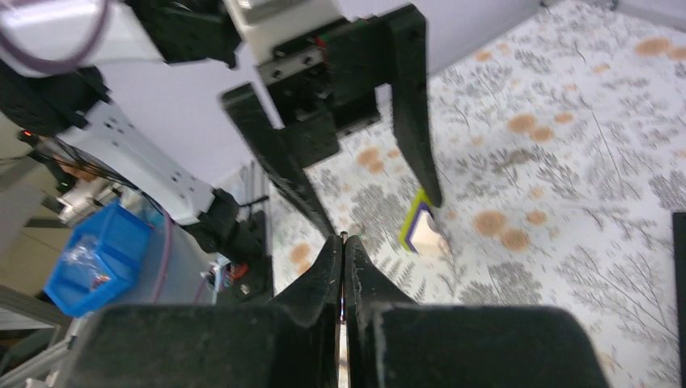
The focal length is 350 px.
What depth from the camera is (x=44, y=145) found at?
0.724 m

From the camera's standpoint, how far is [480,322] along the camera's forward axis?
0.033 meters

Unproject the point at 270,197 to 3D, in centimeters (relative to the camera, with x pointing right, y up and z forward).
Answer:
(-16.1, 0.1, 74.3)

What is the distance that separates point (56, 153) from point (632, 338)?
100.1 cm

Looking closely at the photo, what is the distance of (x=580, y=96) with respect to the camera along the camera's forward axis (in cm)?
50.2

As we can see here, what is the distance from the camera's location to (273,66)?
7.97 inches

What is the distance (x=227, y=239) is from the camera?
57.7 centimetres

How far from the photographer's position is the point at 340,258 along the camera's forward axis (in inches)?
4.41

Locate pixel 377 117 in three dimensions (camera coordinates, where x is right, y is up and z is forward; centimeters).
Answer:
(2.4, 6.3, 27.4)

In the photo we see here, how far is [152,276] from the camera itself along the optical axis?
30.69 inches

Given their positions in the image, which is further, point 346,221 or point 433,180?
point 346,221

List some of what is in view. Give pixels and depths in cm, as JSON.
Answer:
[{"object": "blue parts bin", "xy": [95, 259], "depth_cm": 73.7}]

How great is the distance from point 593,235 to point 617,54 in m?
0.322

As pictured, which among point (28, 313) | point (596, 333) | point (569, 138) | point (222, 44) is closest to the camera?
point (222, 44)

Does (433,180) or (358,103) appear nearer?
(433,180)

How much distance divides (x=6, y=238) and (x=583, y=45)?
2798mm

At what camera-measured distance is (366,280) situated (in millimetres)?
93

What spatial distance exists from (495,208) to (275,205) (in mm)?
425
